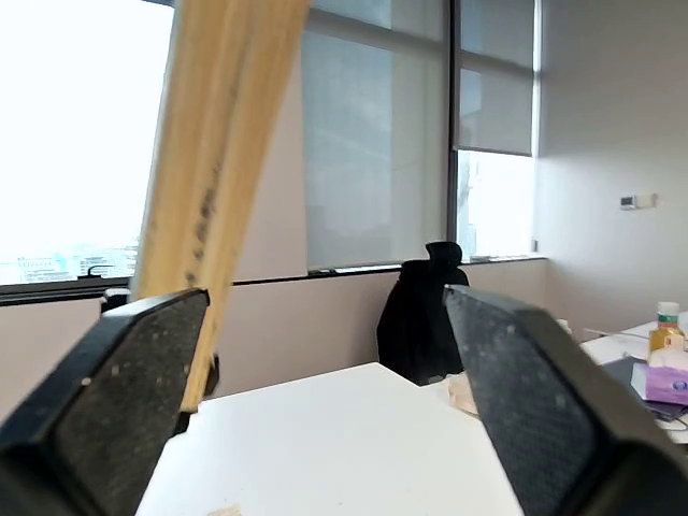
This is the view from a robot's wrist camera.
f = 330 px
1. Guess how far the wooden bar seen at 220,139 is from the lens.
Estimated at 11.7 cm.
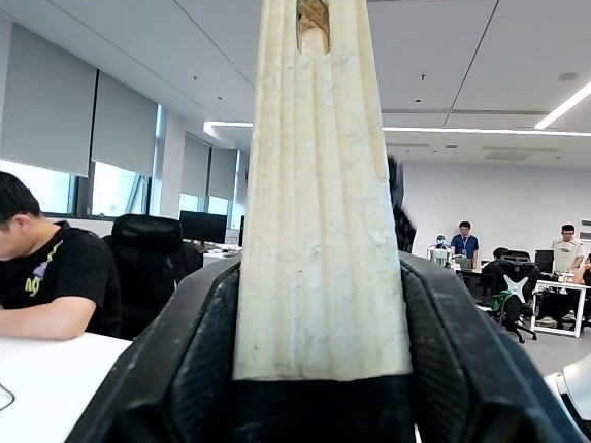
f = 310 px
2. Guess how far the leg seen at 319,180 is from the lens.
Estimated at 7.9 cm.
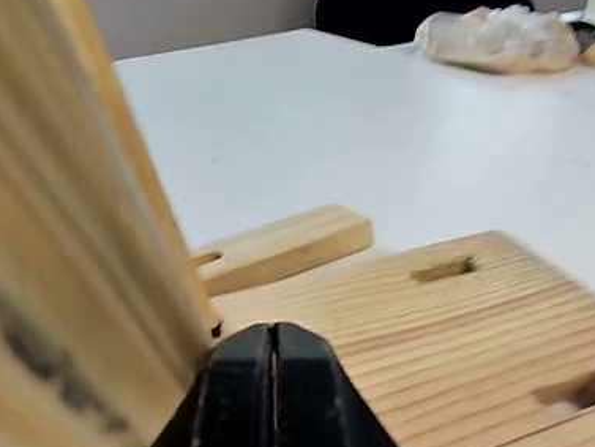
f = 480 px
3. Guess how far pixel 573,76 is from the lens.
Estimated at 60.9 cm.
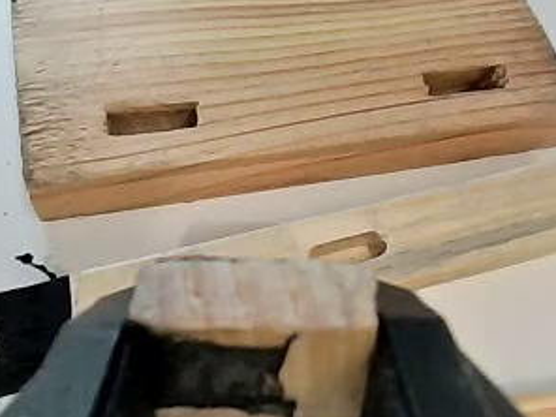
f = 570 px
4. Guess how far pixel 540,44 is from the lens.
Estimated at 26.5 cm.
